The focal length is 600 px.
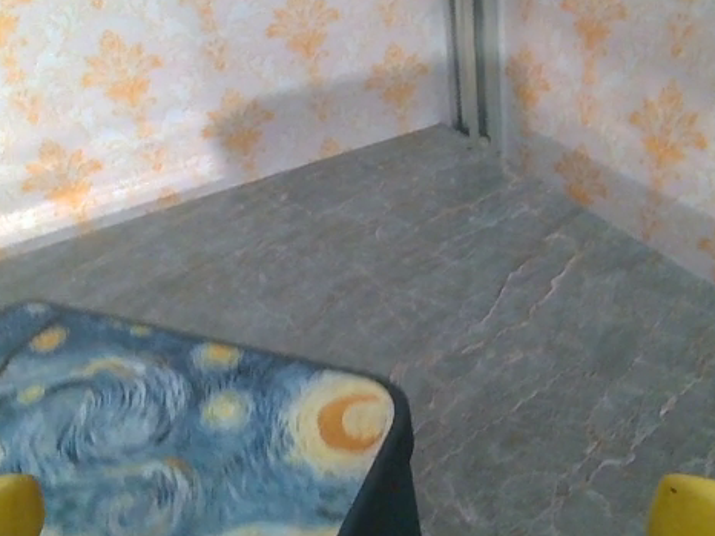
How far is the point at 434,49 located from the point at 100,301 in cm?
34.4

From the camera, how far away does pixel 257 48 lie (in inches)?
18.39

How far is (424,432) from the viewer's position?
24.7cm

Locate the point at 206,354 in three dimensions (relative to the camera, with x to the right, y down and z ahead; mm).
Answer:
(-49, 28, 191)

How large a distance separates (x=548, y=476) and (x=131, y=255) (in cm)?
30.8

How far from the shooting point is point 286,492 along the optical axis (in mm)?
144

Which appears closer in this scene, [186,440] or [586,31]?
[186,440]

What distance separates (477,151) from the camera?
462mm

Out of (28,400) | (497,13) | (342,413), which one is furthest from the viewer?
(497,13)

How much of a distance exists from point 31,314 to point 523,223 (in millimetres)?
271

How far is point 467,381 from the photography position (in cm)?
26.6

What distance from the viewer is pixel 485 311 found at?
30.5 cm

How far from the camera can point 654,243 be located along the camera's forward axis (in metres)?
0.411

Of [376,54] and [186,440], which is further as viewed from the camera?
[376,54]

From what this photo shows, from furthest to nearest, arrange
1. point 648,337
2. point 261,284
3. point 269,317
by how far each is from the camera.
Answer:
point 261,284, point 269,317, point 648,337

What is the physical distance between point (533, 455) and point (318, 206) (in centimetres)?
24.8

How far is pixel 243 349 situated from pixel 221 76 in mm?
335

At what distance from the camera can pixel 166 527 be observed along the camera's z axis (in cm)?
14.1

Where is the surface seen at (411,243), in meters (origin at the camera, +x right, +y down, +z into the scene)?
(0.033, -0.015, 0.367)

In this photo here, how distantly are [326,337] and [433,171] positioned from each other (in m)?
0.190

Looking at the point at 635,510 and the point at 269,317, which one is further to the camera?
the point at 269,317

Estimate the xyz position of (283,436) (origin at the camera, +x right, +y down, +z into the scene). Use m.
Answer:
(-0.020, 0.045, 0.158)

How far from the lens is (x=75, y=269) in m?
0.406
